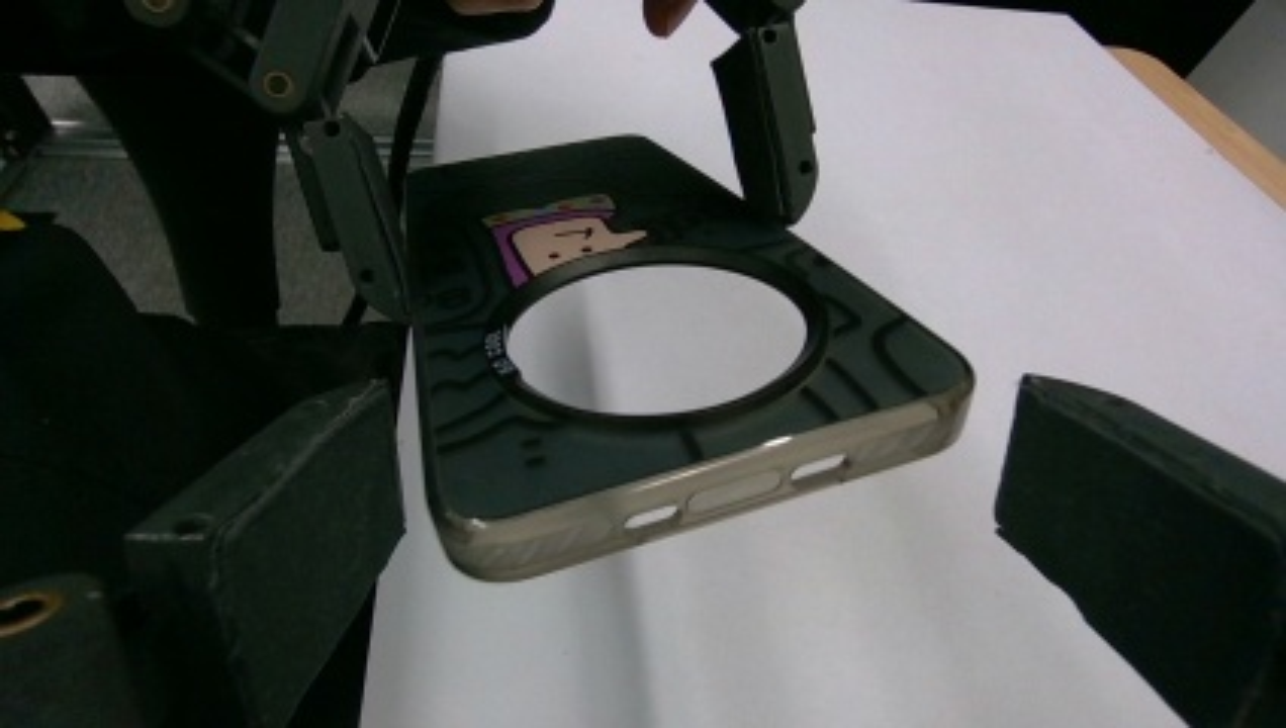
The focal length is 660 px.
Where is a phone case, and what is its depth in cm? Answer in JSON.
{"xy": [559, 483], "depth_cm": 8.3}
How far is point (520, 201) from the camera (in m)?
0.162
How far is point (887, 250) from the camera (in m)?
0.322
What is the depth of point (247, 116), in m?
0.384
